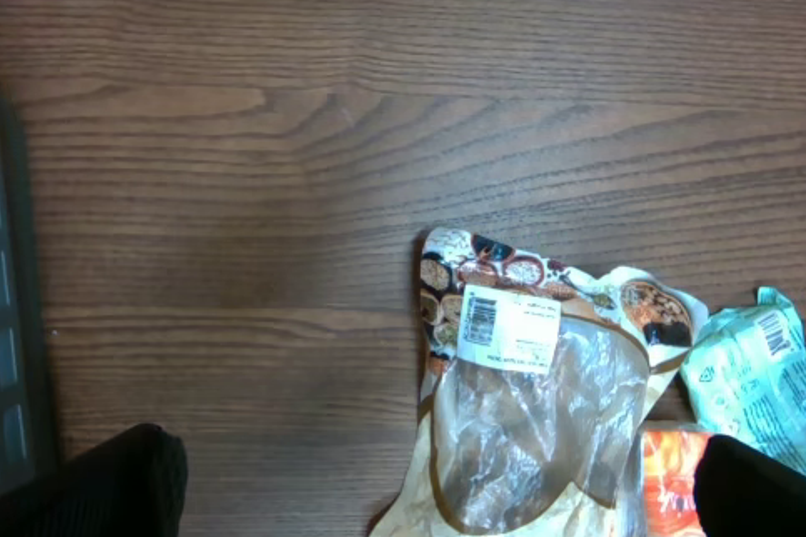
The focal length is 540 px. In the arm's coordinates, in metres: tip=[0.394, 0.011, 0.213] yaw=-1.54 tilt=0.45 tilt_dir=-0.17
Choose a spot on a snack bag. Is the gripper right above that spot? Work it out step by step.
Snack bag: pixel (761, 396)
Where the gripper would land: (398, 319)
Offset right in the image ≈ 0.211 m
Offset up in the image ≈ -0.043 m
Image right, in the arm's axes = (cos(yaw), sin(yaw)) = (cos(-1.54), sin(-1.54)) = (0.031, -1.000)
Image up, in the arm's axes = (-sin(yaw), cos(yaw)) = (1.000, 0.031)
Move = offset right × image right + offset up × image up = 0.211 × (0.031, -1.000) + (-0.043) × (1.000, 0.031) = (-0.036, -0.212) m
New position = tip + move = (0.394, 0.011) + (-0.036, -0.212) = (0.358, -0.201) m
Distance to move = √((-0.036)² + (-0.212)²) = 0.215 m
Lined up (within 0.02 m)? 0.215 ≥ 0.02, so no
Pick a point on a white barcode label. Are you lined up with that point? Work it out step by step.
White barcode label: pixel (509, 324)
Where the gripper would land: (398, 319)
Offset right in the image ≈ 0.054 m
Offset up in the image ≈ 0.003 m
Image right, in the arm's axes = (cos(yaw), sin(yaw)) = (cos(-1.54), sin(-1.54)) = (0.031, -1.000)
Image up, in the arm's axes = (-sin(yaw), cos(yaw)) = (1.000, 0.031)
Move = offset right × image right + offset up × image up = 0.054 × (0.031, -1.000) + 0.003 × (1.000, 0.031) = (0.005, -0.054) m
New position = tip + move = (0.394, 0.011) + (0.005, -0.054) = (0.399, -0.043) m
Distance to move = √(0.005² + (-0.054)²) = 0.054 m
Lined up (within 0.02 m)? 0.054 ≥ 0.02, so no
